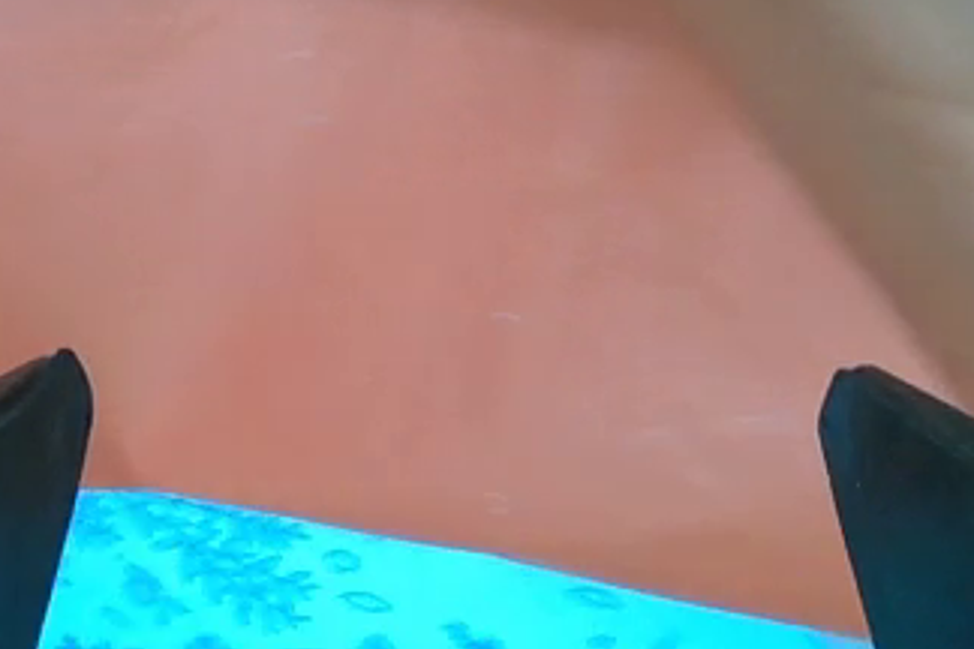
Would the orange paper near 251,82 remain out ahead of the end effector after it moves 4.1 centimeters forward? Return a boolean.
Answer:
true
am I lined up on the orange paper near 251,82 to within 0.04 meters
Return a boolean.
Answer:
false
